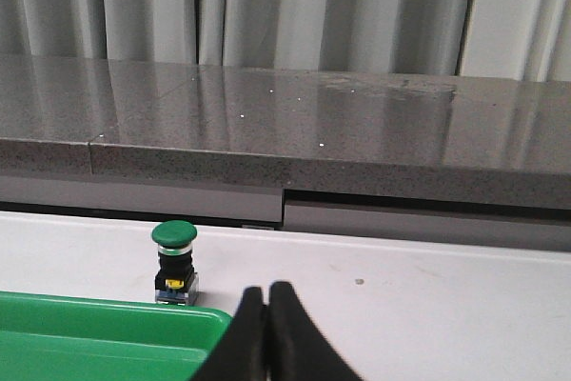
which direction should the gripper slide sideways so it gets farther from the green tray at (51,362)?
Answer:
Right.
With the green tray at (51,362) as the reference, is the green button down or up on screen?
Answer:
Up.
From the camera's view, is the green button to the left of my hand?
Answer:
Yes.
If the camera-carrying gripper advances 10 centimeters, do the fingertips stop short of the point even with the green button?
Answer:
Yes.
